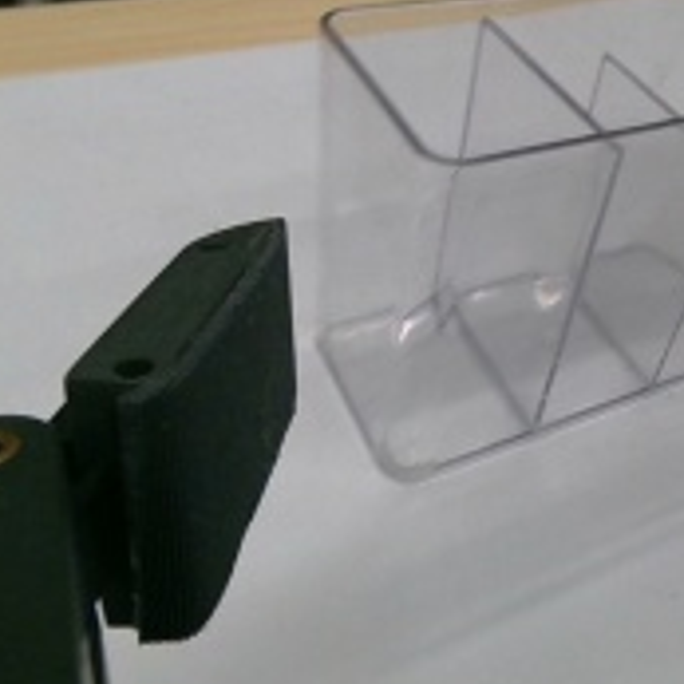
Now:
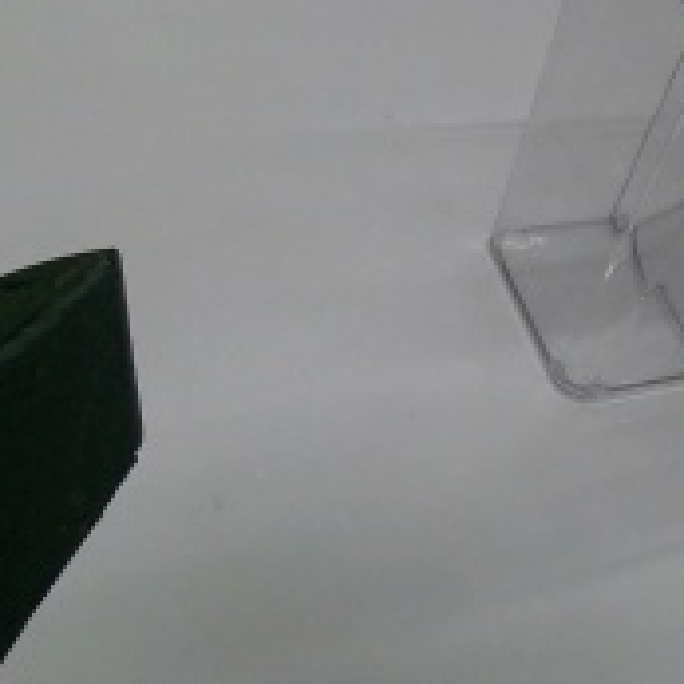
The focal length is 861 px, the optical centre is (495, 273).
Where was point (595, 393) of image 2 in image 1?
[421, 472]
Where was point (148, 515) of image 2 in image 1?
out of view
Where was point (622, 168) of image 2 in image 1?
[386, 264]
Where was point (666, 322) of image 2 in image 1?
[469, 395]
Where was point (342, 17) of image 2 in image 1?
[171, 135]
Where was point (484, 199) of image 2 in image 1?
[314, 294]
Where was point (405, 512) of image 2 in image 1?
[231, 621]
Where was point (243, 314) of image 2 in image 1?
hidden
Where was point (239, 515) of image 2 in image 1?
hidden
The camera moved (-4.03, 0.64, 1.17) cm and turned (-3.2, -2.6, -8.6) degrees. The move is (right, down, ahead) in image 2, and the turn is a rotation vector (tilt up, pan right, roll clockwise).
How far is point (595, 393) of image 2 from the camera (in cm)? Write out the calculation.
In image 1: (421, 472)
Lens distortion: small
Corrected for the turn = (421, 472) rotated by (3.2, 2.6, 8.6) degrees = (436, 411)
Disparity in x = 436 - 595 = -159 px
Pixels from centre = 436 - 495 = -59 px
Depth = (focal length × move right - pixels from centre × move ahead) / disparity = (861 × (-4.03) - (-59) × 1.17) / (-159) = (-3469.83 - (-69.03)) / (-159) = -3400.8 / (-159) = 21.4 cm
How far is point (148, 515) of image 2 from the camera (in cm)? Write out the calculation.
In image 1: out of view, so can't triangulate
Depth ≈ 17.1 cm
